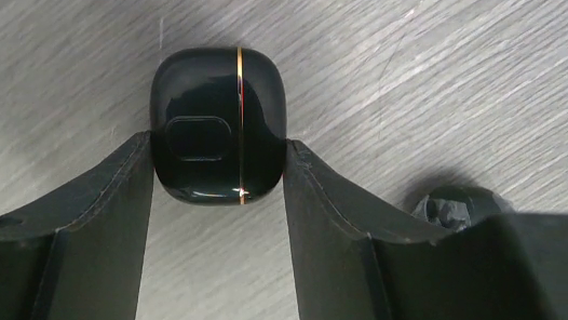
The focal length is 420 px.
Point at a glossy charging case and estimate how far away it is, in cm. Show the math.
Pixel: (218, 110)
Opposite edges: (218, 49), (218, 203)
Size in the image = 203 - 49 = 154 px
Physical size ≈ 5.0 cm
Depth = focal length · physical size / size in the image = 420 · 5.0 / 154 = 13.6 cm
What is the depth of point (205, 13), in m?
0.146
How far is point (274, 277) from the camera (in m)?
0.171
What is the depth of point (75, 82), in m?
0.149
